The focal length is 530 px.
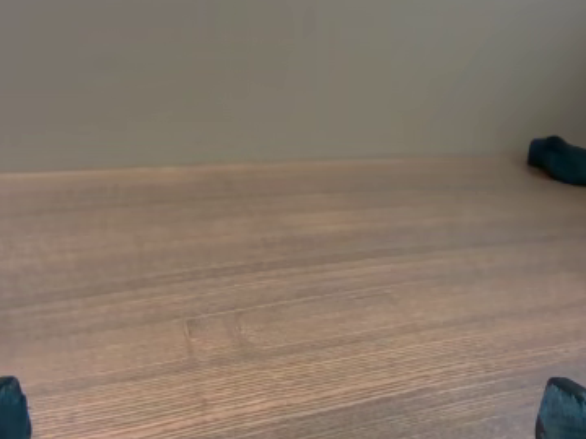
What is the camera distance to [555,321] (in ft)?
1.416

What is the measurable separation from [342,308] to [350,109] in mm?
322

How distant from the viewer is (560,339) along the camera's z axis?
0.413 m

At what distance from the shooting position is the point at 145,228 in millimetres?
493

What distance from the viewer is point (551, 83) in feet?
2.456

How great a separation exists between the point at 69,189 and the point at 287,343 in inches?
12.16

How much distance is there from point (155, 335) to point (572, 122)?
715mm

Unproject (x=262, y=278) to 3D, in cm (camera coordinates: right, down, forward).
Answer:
(-2.5, 4.9, 44.1)

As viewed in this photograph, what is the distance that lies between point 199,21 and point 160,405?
396 mm

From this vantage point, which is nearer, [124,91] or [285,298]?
[285,298]

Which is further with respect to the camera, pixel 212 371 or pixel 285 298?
pixel 285 298

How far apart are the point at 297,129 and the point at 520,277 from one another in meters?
0.310

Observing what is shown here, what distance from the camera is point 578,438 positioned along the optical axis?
0.083 m

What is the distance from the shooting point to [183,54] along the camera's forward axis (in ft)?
1.842

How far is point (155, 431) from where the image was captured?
29.8cm

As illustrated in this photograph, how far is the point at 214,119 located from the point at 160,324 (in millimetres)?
300

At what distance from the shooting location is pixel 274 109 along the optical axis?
62.8cm

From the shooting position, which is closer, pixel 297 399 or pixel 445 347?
pixel 297 399

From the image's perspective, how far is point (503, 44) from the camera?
68.8cm

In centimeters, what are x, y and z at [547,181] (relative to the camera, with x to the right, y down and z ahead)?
(33.9, -5.1, 70.5)

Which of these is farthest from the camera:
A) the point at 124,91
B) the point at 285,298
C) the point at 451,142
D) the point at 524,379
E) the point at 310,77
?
the point at 451,142

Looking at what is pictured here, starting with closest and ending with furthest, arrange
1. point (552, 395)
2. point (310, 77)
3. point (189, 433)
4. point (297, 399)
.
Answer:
point (552, 395) → point (189, 433) → point (297, 399) → point (310, 77)

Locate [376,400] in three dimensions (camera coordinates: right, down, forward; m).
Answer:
(0.053, 0.116, 0.337)
